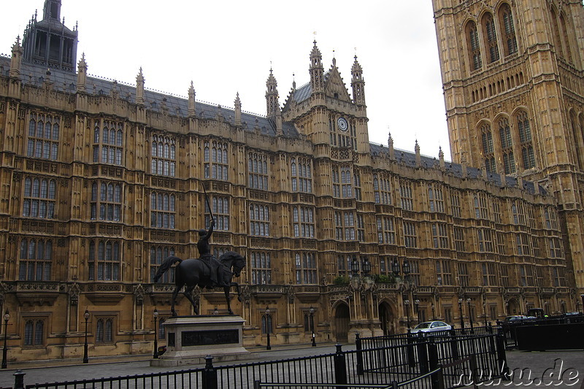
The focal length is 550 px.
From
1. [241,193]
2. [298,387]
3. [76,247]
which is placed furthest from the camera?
[241,193]

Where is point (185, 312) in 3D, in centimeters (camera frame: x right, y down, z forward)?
(-796, 881, 4097)

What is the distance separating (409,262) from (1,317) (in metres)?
39.3

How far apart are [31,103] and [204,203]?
14.2 metres

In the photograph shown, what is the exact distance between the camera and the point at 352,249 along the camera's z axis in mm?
50781

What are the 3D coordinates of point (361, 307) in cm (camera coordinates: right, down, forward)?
(586, 951, 4597)

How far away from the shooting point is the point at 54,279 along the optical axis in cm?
3559

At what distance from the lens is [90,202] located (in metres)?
37.6

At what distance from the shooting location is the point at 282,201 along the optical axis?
47781 millimetres

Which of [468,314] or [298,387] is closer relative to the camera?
[298,387]

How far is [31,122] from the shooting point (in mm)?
37188

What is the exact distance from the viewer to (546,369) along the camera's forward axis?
57.0 feet

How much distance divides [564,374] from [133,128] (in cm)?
3298

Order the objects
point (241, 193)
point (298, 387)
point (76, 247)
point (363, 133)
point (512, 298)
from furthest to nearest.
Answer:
point (512, 298) > point (363, 133) > point (241, 193) > point (76, 247) > point (298, 387)

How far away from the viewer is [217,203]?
144 feet

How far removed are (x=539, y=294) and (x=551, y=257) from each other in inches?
312

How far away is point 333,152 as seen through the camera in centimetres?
5244

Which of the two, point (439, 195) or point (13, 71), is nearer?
point (13, 71)

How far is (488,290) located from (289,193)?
3094cm

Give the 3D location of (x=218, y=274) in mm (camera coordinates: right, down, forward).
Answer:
(-3678, 3989, 27406)

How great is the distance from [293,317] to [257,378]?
27909 millimetres

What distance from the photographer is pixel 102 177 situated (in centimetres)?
3809

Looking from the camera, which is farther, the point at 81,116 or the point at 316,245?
the point at 316,245
